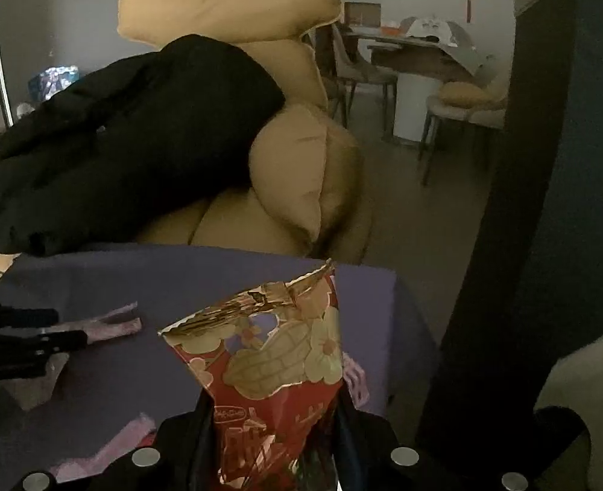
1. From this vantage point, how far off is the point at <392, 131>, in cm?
approximately 273.1 centimeters
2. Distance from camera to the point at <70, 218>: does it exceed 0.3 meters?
yes
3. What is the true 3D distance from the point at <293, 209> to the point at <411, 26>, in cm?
approximately 256.2 centimeters
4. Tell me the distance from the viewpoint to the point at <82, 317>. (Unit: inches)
approximately 13.3 inches
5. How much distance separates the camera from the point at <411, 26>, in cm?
approximately 232.0 centimeters
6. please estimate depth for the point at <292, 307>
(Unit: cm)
approximately 10.9 centimeters
